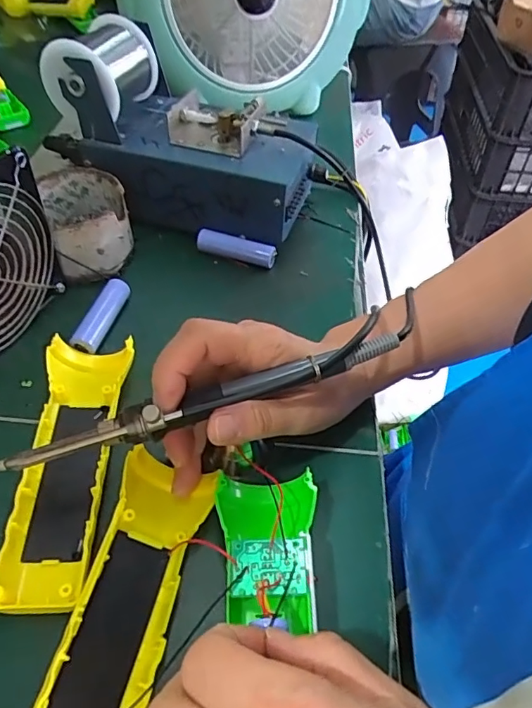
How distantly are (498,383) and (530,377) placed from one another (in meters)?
0.016

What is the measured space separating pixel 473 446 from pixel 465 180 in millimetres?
1234

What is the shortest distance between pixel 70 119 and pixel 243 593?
0.387m

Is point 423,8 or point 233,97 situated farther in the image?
point 423,8

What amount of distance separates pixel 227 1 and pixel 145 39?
257 mm

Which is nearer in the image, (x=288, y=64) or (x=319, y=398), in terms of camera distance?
(x=319, y=398)

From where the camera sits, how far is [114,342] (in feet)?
1.195

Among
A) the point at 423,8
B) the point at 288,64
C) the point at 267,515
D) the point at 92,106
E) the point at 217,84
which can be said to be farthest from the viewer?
the point at 423,8

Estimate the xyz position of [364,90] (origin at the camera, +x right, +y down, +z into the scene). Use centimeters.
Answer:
(30.3, -81.4, 157.4)

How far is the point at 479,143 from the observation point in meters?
1.281

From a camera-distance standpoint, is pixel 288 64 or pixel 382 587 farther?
pixel 288 64

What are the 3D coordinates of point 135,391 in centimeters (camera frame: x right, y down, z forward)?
(-8.8, 2.5, 34.8)

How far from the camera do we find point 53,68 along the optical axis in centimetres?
37.8

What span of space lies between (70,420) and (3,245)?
117mm

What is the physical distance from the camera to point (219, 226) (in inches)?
16.93

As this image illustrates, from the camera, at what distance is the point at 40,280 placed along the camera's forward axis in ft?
1.185

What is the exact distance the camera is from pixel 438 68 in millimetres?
1585

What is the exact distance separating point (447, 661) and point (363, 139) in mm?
1135

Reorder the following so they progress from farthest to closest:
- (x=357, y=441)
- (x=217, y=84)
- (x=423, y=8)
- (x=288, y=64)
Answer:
(x=423, y=8) > (x=288, y=64) > (x=217, y=84) > (x=357, y=441)

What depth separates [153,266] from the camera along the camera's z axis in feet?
1.405

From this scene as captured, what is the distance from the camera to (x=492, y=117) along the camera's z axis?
3.640 ft

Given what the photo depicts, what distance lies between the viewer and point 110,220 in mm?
379

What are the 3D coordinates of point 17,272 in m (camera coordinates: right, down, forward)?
(-0.164, -0.054, 0.339)
